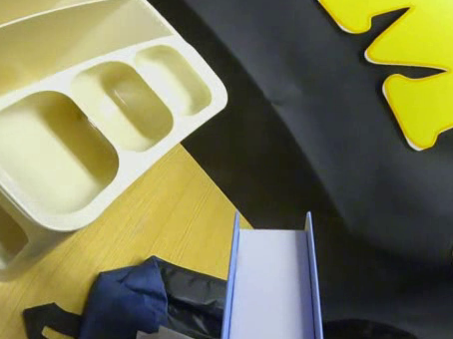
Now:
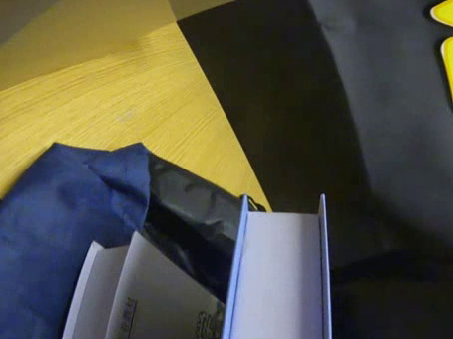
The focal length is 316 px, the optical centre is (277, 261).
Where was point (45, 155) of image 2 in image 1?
[96, 282]
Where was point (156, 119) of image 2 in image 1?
[160, 221]
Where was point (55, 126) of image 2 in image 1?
[95, 255]
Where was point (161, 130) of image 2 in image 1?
[166, 229]
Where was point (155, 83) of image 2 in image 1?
[153, 188]
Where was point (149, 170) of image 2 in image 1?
[162, 277]
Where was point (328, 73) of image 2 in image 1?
[288, 143]
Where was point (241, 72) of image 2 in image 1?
[219, 154]
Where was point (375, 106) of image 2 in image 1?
[335, 161]
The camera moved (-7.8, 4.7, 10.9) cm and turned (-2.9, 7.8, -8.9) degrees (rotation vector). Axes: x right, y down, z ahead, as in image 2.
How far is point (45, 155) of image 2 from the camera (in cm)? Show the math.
In image 1: (96, 282)
Lens distortion: too large to triangulate
Estimated depth ≈ 13.3 cm
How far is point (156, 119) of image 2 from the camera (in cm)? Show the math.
In image 1: (160, 221)
Lens distortion: too large to triangulate
Estimated depth ≈ 26.4 cm
